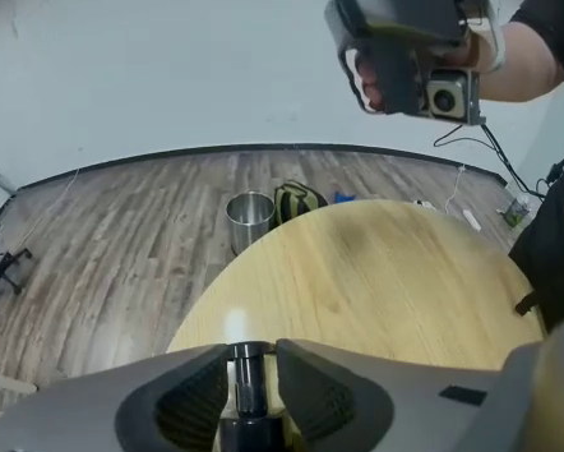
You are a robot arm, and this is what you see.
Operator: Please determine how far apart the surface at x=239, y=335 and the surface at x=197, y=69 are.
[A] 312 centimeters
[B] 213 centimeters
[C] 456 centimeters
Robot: B
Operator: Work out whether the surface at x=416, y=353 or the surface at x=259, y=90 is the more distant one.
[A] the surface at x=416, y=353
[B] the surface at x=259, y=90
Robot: B
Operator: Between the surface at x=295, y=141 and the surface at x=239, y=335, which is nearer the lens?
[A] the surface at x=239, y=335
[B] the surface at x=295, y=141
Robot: A
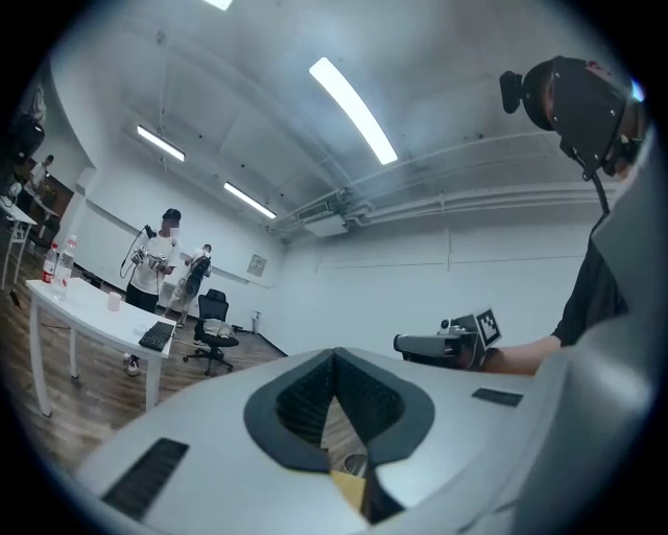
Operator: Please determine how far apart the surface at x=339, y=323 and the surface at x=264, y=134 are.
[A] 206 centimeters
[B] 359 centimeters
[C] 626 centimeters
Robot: B
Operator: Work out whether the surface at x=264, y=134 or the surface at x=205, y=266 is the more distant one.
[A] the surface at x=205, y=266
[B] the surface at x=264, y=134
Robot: A
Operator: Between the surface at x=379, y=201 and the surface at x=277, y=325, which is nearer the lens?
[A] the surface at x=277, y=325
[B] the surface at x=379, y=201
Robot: B
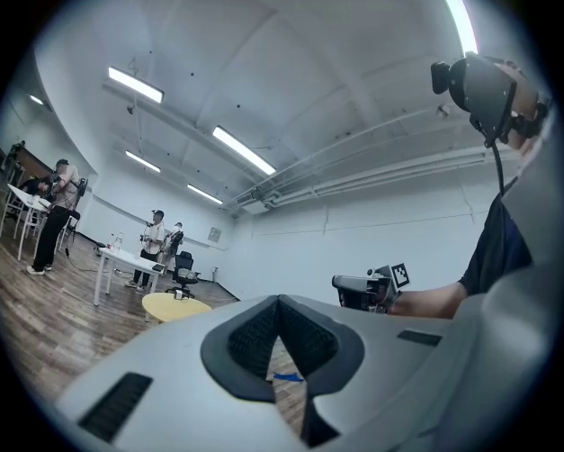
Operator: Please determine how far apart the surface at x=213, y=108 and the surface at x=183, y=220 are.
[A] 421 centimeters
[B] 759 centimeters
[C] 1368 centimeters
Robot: A
